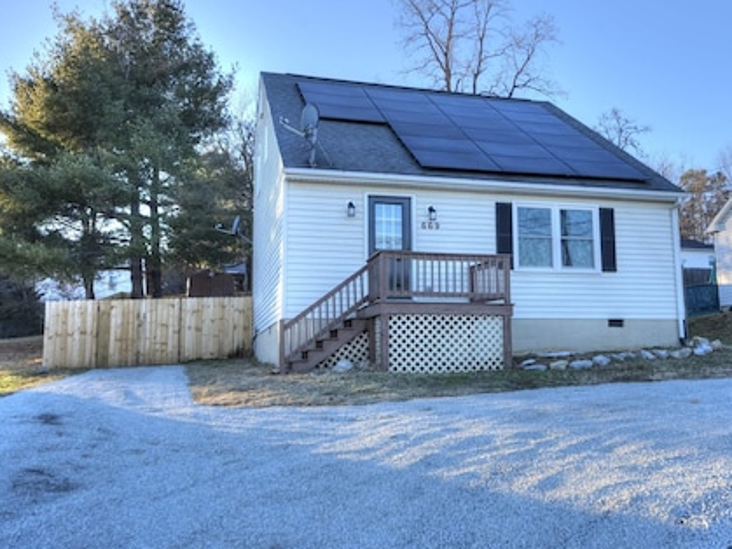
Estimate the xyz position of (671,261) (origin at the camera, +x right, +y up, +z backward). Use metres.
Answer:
(6.20, 0.26, -12.82)

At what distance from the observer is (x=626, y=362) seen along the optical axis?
10778mm

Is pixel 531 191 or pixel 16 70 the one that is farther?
pixel 16 70

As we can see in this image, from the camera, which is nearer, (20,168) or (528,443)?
(528,443)

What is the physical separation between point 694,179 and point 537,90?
1493cm

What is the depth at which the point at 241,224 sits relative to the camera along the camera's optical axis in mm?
24894

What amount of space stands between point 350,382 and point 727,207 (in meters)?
16.2

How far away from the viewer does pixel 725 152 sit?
3458 cm

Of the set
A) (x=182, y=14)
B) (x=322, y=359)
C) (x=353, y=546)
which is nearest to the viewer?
(x=353, y=546)

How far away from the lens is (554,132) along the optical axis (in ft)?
49.7

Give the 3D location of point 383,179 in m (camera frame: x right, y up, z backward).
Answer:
(0.33, 1.70, -11.74)

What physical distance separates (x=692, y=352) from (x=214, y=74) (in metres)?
18.2

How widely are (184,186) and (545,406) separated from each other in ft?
51.5

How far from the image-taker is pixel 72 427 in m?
6.62

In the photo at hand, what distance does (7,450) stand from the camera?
18.1 ft

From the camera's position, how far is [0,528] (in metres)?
3.68

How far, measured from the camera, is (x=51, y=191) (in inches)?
774

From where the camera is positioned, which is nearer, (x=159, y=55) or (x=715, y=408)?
(x=715, y=408)

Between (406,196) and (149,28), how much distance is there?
15.3 metres

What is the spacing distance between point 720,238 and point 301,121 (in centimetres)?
1480

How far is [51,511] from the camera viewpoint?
3.96 m

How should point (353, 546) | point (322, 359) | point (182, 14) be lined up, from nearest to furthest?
point (353, 546) < point (322, 359) < point (182, 14)

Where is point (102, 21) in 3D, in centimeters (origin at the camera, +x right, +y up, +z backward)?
(-862, 834, -2259)
